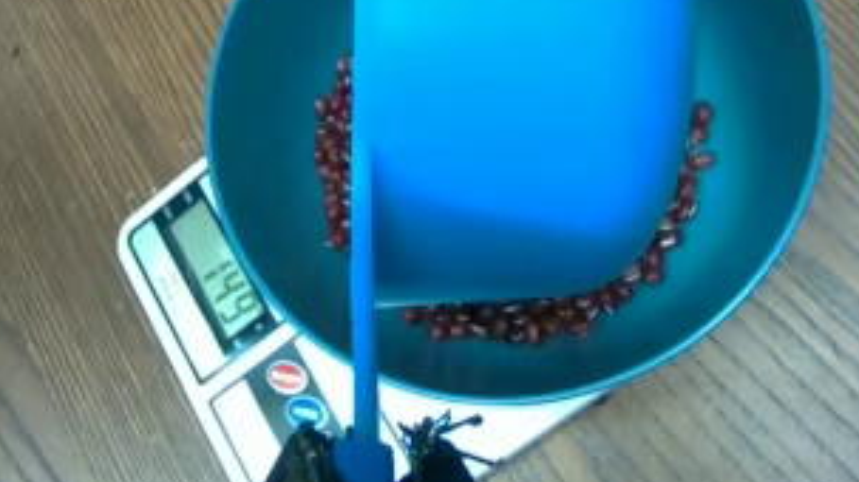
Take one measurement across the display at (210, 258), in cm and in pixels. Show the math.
Real size: about 5.1 cm
Edge pixels: (186, 210), (245, 327)
Size in pixels = sqrt((245 - 186)^2 + (327 - 210)^2) = 131 px
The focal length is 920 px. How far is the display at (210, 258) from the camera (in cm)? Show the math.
Distance from the camera = focal length * real size / size in pixels = 920 * 5.1 / 131 = 35.8 cm
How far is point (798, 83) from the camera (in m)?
0.236
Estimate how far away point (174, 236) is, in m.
0.356
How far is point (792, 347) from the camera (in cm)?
30.4
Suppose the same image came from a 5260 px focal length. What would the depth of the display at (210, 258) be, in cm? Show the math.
Distance from the camera = focal length * real size / size in pixels = 5260 * 5.1 / 131 = 204.8 cm
